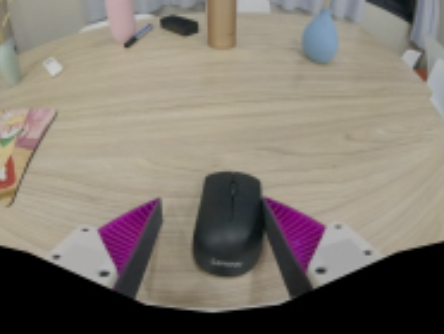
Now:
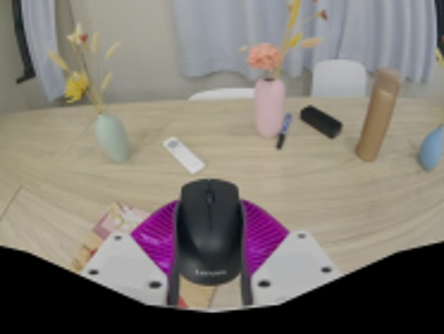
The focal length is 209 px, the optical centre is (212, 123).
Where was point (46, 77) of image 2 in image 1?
out of view
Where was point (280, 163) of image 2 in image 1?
[123, 56]
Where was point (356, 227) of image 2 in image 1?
[181, 98]
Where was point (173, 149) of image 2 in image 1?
[47, 64]
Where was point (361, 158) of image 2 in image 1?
[213, 47]
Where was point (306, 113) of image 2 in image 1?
[167, 21]
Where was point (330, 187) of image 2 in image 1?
[163, 67]
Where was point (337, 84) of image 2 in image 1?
hidden
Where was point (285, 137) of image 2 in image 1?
[137, 39]
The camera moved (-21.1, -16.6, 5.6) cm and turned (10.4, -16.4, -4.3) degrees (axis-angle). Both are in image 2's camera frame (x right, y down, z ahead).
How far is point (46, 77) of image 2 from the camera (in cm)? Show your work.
In image 1: out of view, so can't triangulate
Estimated depth ≈ 100.2 cm
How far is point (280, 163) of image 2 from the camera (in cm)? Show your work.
In image 1: (123, 56)
Lens distortion: too large to triangulate
Estimated depth ≈ 43.5 cm
